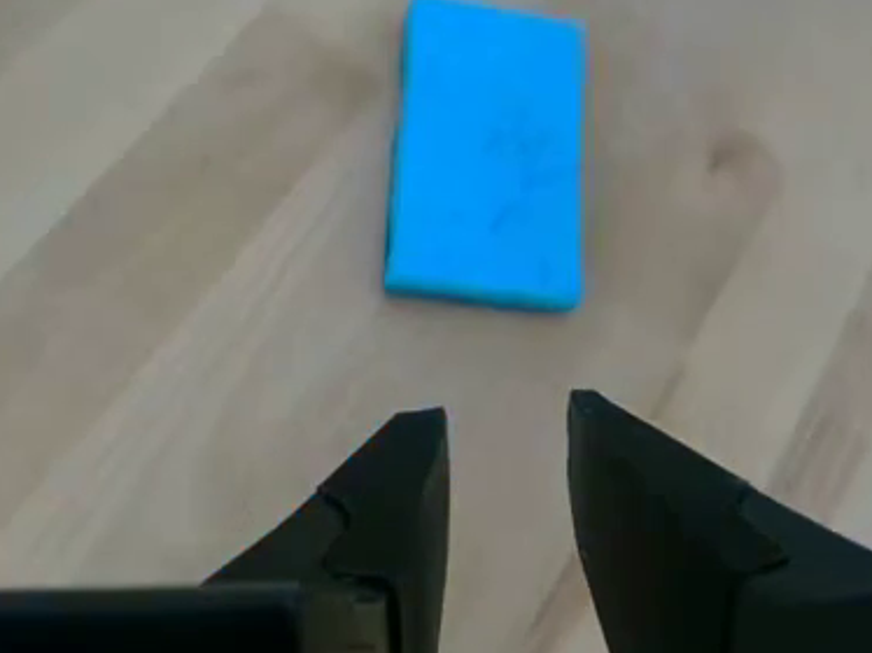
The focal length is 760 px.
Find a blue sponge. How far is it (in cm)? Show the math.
Location: (486, 183)
Opposite edges: (397, 145), (581, 160)
Apparent span = √((581 - 397)² + (160 - 145)²) = 185 px
Real span ≈ 6.1 cm
Depth = focal length · real span / apparent span = 760 · 6.1 / 185 = 25.1 cm
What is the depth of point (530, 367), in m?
0.24
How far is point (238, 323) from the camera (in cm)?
22.8
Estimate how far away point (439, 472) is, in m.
0.09
